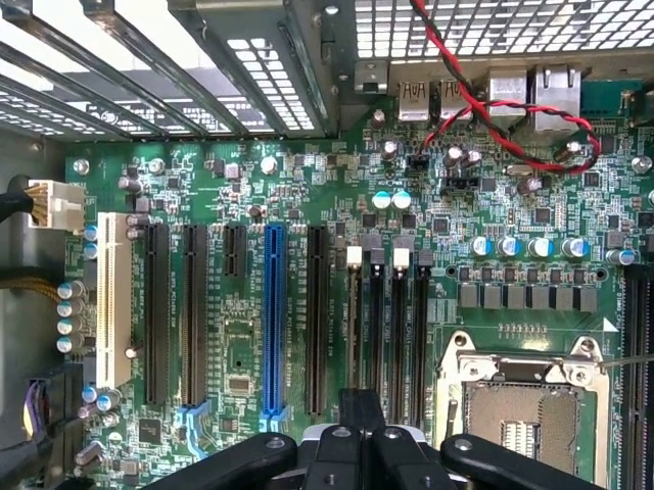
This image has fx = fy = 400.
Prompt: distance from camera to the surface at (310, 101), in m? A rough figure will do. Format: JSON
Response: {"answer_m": 0.15}

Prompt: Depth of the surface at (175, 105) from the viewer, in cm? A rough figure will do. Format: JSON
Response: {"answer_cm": 16}

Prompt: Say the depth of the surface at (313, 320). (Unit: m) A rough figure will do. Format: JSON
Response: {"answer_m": 0.19}

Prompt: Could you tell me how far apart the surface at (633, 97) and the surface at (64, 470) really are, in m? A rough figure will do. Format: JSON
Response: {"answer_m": 0.32}

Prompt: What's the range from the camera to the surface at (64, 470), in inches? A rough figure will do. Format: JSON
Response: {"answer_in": 8}

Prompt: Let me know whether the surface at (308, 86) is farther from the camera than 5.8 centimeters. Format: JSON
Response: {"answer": true}

